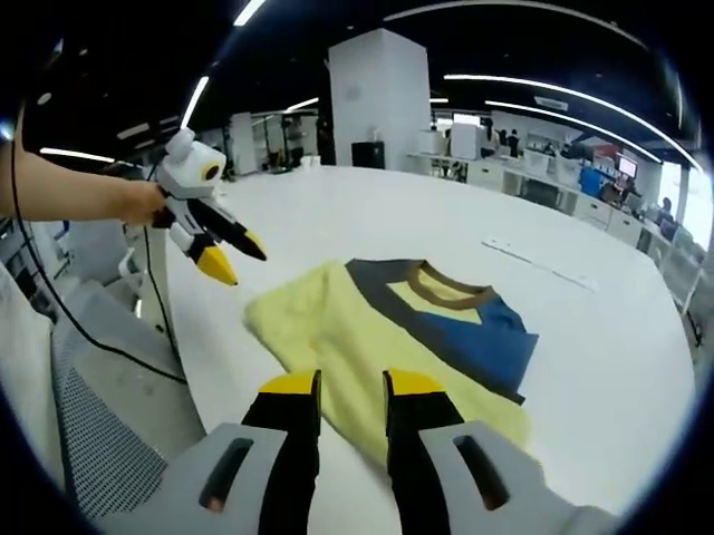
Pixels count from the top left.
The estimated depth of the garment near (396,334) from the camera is 10.2 in.
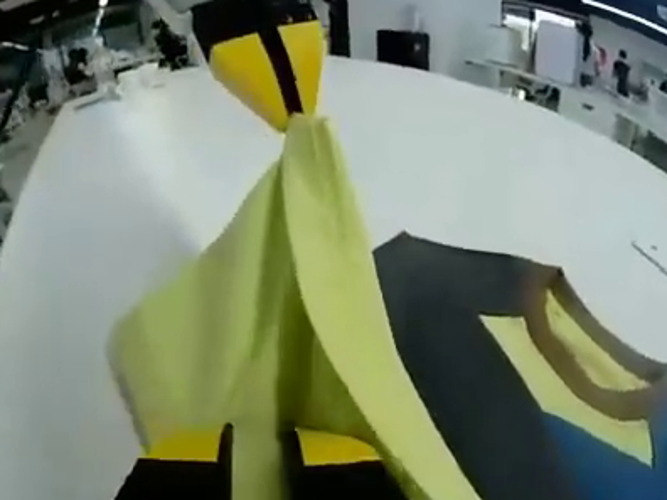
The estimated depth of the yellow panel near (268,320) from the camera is 5.1 in.
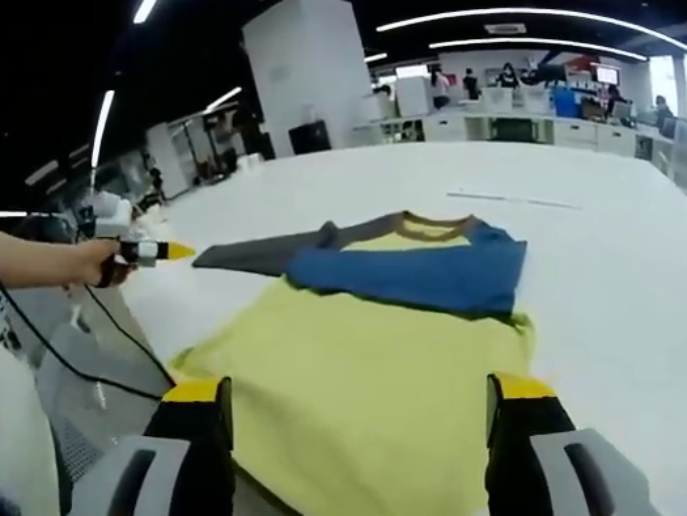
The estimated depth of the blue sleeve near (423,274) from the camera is 12.8 in.
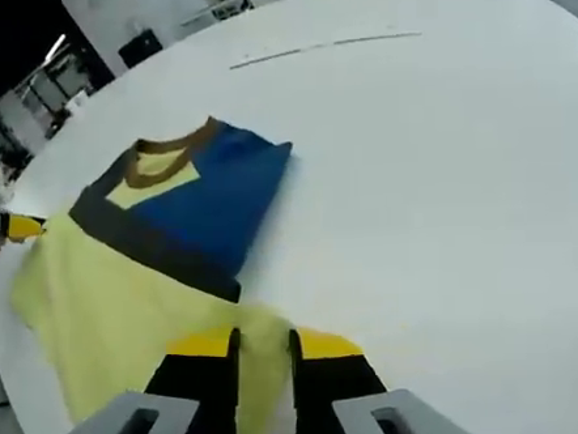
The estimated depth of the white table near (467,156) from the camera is 5.7 in.
